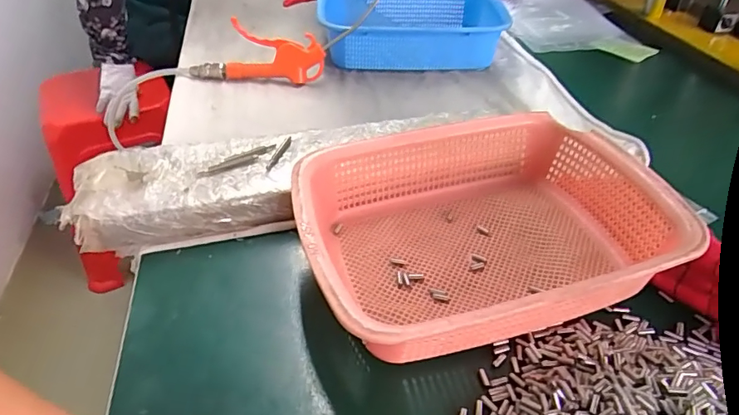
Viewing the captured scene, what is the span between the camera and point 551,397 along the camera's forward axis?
32.8 cm

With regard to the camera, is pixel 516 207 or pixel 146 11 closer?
pixel 516 207

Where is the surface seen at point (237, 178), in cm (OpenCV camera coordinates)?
(-12.7, -2.8, 47.3)

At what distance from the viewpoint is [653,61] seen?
31.62 inches

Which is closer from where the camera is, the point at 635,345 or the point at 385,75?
the point at 635,345

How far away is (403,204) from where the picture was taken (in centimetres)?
49.5

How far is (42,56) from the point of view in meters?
1.400

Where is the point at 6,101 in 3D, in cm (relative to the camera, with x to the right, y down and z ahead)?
(-106.3, -31.0, 143.9)

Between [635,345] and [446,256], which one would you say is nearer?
[635,345]

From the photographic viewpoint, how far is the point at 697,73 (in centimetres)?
77.7

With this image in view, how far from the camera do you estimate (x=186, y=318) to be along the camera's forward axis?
394 mm

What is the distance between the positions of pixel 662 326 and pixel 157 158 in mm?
475

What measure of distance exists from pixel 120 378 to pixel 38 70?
1419 mm

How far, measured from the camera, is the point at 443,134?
479 mm

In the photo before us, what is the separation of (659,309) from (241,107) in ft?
1.702

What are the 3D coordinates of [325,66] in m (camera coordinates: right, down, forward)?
(-0.066, -0.210, 0.735)

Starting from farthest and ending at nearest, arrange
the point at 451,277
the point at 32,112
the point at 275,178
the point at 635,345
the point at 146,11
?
the point at 32,112 → the point at 146,11 → the point at 275,178 → the point at 451,277 → the point at 635,345

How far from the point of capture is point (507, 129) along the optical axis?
49.6cm

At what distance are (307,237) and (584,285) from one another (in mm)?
195

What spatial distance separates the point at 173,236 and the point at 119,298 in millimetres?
1030

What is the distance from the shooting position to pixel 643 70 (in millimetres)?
805

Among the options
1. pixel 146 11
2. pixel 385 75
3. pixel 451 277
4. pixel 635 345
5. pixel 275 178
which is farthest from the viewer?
pixel 146 11

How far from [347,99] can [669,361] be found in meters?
0.484
